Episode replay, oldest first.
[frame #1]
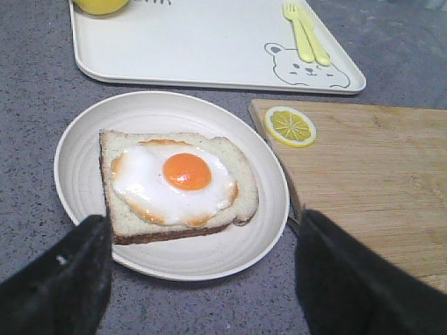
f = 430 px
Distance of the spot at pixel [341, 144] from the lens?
about 466mm
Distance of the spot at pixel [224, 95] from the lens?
about 482mm
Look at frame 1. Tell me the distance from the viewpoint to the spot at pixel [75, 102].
about 407mm
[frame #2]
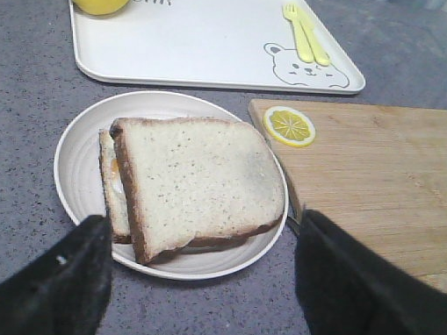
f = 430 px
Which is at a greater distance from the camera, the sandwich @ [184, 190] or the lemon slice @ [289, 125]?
the lemon slice
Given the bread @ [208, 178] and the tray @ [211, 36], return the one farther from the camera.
the tray
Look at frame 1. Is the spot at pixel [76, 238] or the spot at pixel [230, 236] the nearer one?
the spot at pixel [76, 238]
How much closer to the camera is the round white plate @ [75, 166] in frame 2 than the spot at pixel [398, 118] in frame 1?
180mm
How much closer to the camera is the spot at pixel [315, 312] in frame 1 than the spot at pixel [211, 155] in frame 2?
245mm
